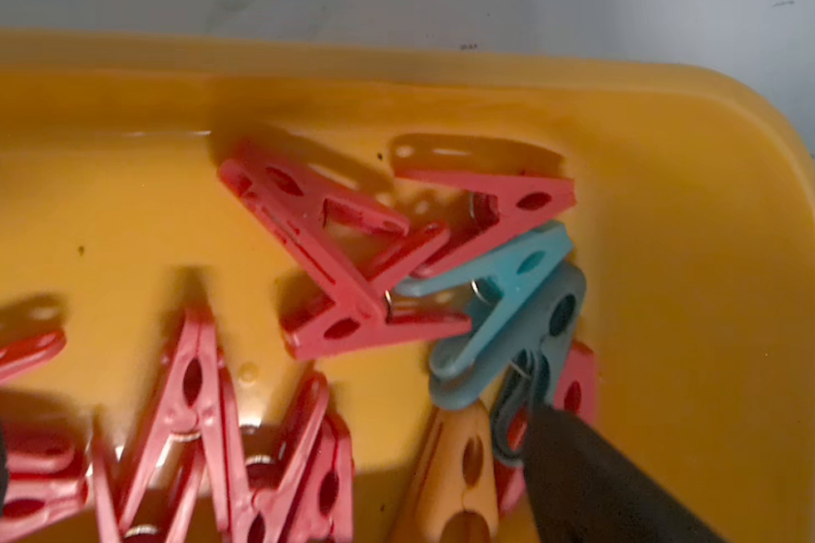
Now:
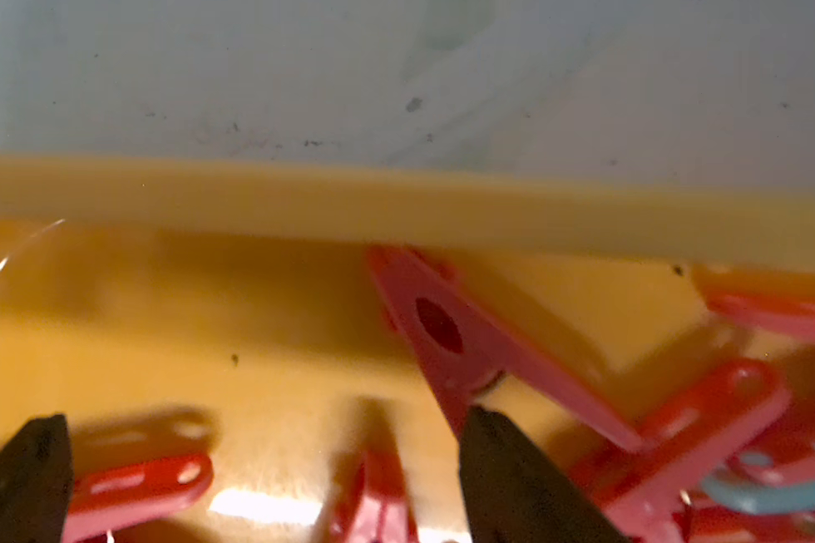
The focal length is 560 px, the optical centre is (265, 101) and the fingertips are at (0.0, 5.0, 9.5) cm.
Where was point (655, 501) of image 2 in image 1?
[373, 295]
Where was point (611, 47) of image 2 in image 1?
[338, 13]
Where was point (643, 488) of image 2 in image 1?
[367, 288]
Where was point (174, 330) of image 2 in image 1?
[27, 228]
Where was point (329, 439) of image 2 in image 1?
[157, 303]
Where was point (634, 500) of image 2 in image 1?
[362, 295]
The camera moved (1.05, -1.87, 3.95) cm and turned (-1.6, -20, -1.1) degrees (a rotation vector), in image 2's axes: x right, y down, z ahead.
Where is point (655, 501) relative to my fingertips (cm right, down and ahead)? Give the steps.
In image 1: (373, 295)
Lens distortion: small
Corrected for the turn = (373, 295) rotated by (1.6, 20, 1.1) degrees = (593, 308)
Disparity in y = 308 - 501 = -193 px
Pixels from centre = 308 - 101 = 207 px
Depth = (focal length · move down - pixels from centre · move ahead) / disparity = (560 · (-1.87) - 207 · 3.95) / (-193) = (-1047.2 - 817.65) / (-193) = -1864.85 / (-193) = 9.7 cm
Right of the camera ≈ 6.8 cm
Down from the camera ≈ 6.5 cm
Offset = (right, down, depth) - fingertips = (6.8, 6.5, 9.7) - (0.0, 5.0, 9.5) = (6.8, 1.5, 0.2) cm
Between the fingers? no
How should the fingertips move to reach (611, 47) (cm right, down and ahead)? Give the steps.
In image 1: (338, 13)
Lens distortion: small, but non-square pixels can throw off triangulation
Depth ≈ 10.7 cm
Right of the camera = (x - centre x) · depth / focal length = (611 - 265) · 10.7 / 560 = 6.6 cm
Down from the camera = (y - centre y) · depth / focal length = (47 - 101) · 10.7 / 560 = -1.0 cm
Offset = (right, down, depth) - fingertips = (6.6, -1.0, 10.7) - (0.0, 5.0, 9.5) = (6.6, -6.0, 1.2) cm
Between the fingers? no
